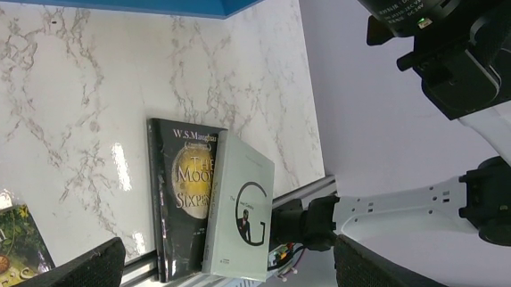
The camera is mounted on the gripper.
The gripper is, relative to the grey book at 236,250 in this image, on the left.
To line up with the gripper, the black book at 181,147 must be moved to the right in this image.
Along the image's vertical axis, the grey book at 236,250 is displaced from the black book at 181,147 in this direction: down.
